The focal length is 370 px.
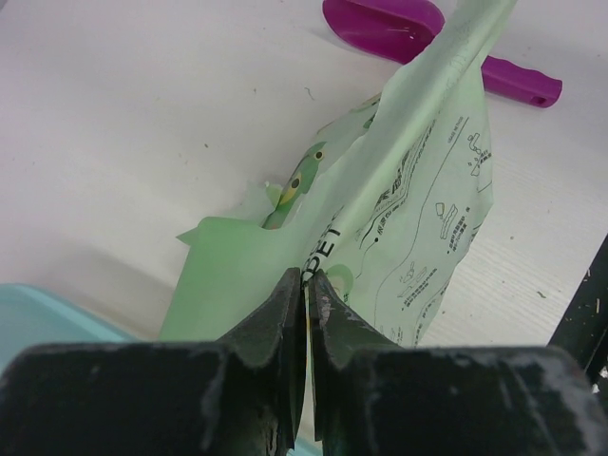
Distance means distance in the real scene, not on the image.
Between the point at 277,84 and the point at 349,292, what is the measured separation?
273 millimetres

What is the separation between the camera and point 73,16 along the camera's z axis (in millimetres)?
428

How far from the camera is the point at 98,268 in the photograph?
0.384 meters

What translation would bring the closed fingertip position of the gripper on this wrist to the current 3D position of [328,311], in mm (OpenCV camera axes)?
(7, 3, -51)

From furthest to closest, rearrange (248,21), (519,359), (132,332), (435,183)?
(248,21) → (132,332) → (435,183) → (519,359)

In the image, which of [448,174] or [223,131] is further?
[223,131]

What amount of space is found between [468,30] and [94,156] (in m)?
0.386

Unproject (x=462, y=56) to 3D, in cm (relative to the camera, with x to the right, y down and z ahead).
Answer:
(6.9, -7.7, 16.5)

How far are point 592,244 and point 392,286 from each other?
233 millimetres

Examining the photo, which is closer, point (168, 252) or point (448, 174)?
point (448, 174)

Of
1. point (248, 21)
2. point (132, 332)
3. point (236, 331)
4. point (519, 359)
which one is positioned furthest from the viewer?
point (248, 21)

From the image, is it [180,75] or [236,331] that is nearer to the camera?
[236,331]

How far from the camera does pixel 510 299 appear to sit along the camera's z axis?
329mm

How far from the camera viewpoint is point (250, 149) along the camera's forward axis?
379mm

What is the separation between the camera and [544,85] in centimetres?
32.7

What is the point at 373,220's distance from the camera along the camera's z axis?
0.186 meters

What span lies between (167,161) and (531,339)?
1.276 ft

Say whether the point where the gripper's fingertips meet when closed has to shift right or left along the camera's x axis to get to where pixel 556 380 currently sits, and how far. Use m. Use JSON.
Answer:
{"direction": "right", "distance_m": 0.024}

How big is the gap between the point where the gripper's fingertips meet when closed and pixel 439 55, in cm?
12.0

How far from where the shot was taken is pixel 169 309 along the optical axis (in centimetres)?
36.0

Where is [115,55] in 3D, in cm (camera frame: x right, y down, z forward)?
(-22.0, -19.4, 41.4)

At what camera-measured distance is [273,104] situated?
0.382m

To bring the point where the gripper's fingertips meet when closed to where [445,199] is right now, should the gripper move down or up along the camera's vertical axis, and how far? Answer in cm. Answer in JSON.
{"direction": "up", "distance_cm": 3.6}

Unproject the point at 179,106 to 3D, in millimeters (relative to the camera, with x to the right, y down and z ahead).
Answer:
(-140, -129, 396)

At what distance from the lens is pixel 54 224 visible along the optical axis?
1.302 feet

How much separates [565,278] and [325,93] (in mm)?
284

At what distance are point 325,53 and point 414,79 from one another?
0.236m
